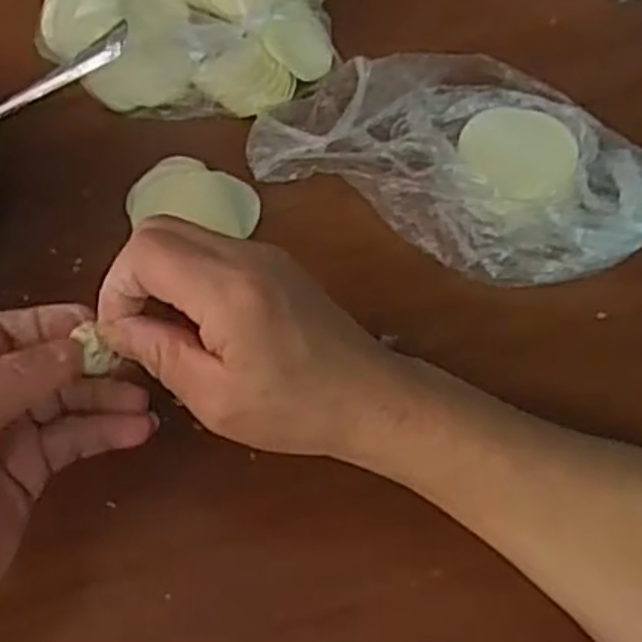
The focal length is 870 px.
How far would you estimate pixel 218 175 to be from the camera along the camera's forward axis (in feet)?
1.536

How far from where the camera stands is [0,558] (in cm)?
32.4

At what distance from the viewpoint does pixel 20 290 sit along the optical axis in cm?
43.8

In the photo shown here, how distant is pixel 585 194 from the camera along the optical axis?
46.0cm

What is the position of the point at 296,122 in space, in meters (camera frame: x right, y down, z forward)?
(-0.014, -0.109, 0.472)

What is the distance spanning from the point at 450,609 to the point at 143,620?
0.407ft

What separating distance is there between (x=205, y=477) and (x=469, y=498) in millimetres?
116

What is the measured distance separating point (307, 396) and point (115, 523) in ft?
0.387

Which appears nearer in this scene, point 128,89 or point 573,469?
point 573,469

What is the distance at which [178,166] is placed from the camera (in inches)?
18.41

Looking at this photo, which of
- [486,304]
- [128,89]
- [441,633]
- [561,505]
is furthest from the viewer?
[128,89]

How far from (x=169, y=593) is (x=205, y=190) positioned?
20.7 cm

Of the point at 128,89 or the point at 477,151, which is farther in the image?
the point at 128,89

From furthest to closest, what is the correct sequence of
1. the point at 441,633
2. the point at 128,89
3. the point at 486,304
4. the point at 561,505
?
the point at 128,89
the point at 486,304
the point at 441,633
the point at 561,505

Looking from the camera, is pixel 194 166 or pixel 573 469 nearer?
pixel 573 469

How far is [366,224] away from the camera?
1.510ft

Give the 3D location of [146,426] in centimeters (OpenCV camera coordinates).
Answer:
(-7.2, 4.3, 35.6)

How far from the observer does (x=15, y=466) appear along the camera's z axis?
0.348 meters

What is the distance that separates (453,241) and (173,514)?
0.620 ft

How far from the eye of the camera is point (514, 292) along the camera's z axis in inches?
17.15

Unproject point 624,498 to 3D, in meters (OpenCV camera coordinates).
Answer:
(0.106, 0.062, 0.320)

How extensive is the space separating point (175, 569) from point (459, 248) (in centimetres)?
20.3

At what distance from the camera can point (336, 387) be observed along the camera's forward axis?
321mm
